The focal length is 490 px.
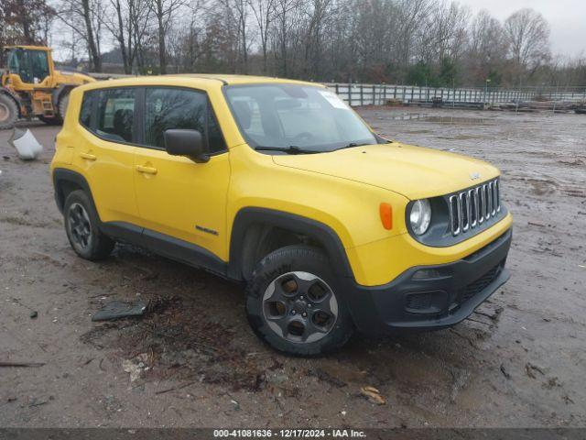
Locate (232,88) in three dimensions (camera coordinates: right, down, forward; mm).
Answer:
(-473, -1020, 3771)

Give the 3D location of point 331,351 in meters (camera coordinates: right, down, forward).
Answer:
(0.26, 0.86, 3.19)

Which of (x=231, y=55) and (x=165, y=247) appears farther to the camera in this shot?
(x=231, y=55)

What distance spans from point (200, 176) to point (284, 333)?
4.25 ft

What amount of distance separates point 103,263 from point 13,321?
1.34m

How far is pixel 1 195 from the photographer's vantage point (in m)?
8.24

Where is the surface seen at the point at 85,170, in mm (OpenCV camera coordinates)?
(-1988, -470, 4656)

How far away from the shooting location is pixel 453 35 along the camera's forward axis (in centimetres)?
7119

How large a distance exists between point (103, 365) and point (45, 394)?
39 centimetres

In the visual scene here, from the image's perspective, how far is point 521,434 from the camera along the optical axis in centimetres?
263

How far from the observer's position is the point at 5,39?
115ft

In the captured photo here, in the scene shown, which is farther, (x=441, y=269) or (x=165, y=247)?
(x=165, y=247)

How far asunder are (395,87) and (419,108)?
285 cm

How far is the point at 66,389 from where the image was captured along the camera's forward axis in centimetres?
298

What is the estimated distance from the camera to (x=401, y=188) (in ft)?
9.21

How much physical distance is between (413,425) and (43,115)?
20.3m

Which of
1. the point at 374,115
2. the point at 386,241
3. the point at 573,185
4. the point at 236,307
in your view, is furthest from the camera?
the point at 374,115

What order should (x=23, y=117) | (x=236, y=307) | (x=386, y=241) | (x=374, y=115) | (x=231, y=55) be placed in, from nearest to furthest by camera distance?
(x=386, y=241) < (x=236, y=307) < (x=23, y=117) < (x=374, y=115) < (x=231, y=55)

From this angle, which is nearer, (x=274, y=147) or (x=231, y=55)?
(x=274, y=147)

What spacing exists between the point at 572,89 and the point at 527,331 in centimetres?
5590

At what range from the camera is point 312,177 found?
3.04 meters

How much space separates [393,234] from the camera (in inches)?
108

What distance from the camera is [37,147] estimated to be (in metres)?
11.8
